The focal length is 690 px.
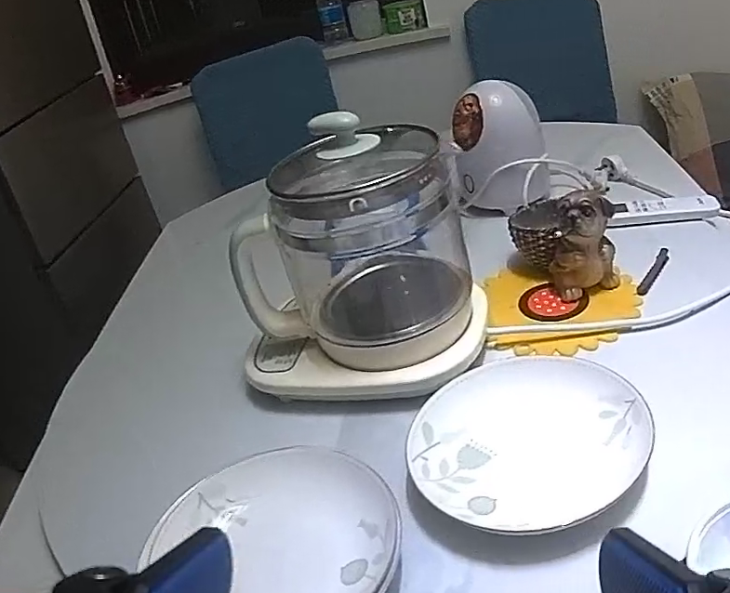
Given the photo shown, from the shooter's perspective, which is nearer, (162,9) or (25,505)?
(25,505)

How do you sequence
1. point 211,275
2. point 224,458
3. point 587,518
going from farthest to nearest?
point 211,275
point 224,458
point 587,518

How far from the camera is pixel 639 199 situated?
859 millimetres

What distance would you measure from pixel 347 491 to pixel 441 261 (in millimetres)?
203

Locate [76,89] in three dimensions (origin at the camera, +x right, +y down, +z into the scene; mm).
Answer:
(-783, -574, 1707)

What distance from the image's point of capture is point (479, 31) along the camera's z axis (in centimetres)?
169.2

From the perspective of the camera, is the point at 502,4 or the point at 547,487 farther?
the point at 502,4

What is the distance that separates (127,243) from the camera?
6.197 ft

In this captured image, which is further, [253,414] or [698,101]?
[698,101]

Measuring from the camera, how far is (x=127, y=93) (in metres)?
1.946

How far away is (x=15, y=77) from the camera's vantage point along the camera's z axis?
4.806 feet

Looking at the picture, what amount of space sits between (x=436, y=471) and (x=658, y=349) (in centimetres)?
24.0

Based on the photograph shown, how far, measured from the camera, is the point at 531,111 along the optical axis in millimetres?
827

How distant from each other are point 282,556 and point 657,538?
262mm

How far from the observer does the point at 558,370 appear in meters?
0.550

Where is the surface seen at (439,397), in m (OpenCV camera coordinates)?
(0.059, 0.080, 0.547)

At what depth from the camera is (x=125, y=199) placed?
1.897 meters

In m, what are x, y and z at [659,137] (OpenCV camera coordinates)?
(0.817, -0.467, 1.788)

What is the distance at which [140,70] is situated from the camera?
1.946 meters

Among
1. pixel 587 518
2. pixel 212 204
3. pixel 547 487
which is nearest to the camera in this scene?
pixel 587 518

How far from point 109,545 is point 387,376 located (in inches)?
11.27

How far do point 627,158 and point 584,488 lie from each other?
0.686 metres

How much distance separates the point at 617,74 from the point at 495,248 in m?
1.232
